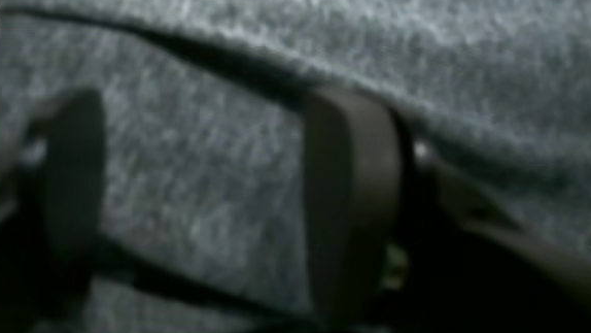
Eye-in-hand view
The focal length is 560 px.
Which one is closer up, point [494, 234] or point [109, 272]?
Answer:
point [494, 234]
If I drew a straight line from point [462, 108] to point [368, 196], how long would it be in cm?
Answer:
approx. 9.5 cm
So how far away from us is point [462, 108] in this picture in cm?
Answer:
approx. 16.9 cm
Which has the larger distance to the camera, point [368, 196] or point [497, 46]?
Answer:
point [497, 46]
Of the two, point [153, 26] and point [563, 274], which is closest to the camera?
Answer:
point [563, 274]
